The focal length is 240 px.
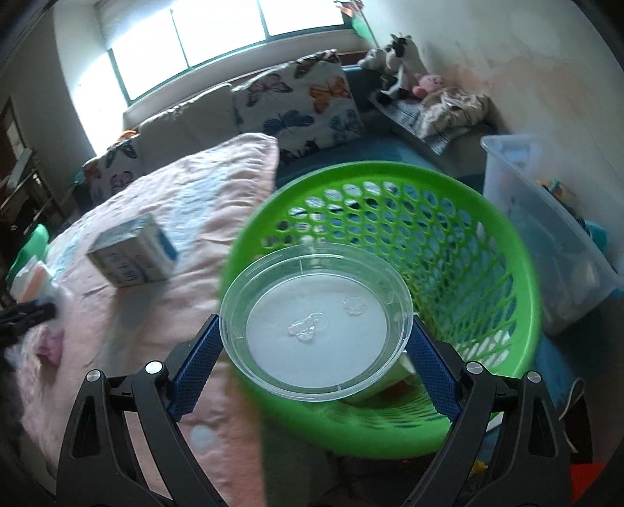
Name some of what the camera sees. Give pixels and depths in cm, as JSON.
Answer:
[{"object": "green basket", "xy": [503, 250], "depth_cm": 17.7}, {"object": "round lid", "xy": [316, 320], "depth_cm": 11.9}]

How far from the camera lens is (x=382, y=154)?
0.921 metres

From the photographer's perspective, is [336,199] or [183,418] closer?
[183,418]

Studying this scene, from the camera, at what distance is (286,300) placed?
0.419 feet

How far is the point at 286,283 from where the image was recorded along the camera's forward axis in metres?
0.134

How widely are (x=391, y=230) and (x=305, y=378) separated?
0.247m

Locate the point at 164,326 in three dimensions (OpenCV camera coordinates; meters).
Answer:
(-0.136, 0.068, 0.182)

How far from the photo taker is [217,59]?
131.3 centimetres

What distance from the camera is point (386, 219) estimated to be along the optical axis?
29.4 centimetres

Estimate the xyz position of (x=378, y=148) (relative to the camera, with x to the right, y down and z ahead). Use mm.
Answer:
(283, -452, 966)

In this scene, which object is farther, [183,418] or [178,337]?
[178,337]

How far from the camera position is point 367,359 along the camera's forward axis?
0.102 m

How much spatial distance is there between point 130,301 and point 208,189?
20.6cm

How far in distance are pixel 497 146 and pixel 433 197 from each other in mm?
377

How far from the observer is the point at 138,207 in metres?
0.380

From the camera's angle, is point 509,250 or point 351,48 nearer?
point 509,250

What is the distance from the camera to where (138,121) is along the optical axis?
56.59 inches

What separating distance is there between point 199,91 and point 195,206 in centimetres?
177.7
